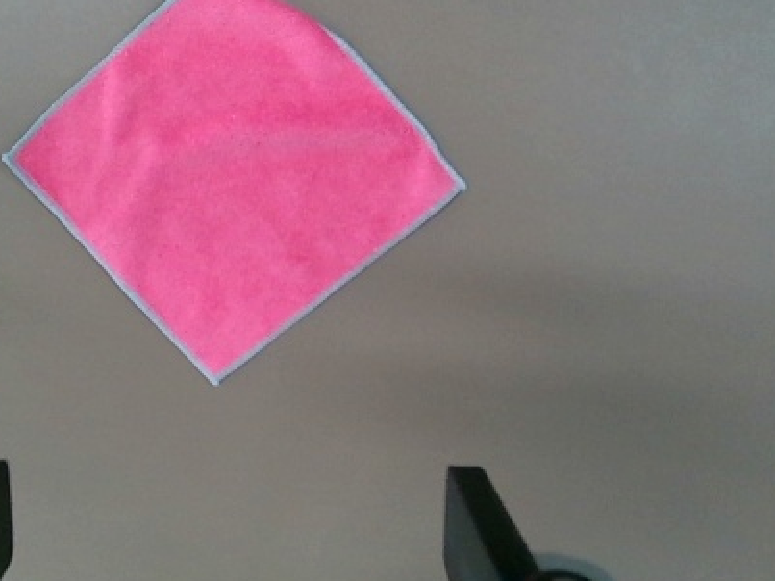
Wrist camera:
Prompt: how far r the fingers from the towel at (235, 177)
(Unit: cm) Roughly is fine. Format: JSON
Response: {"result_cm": 38}

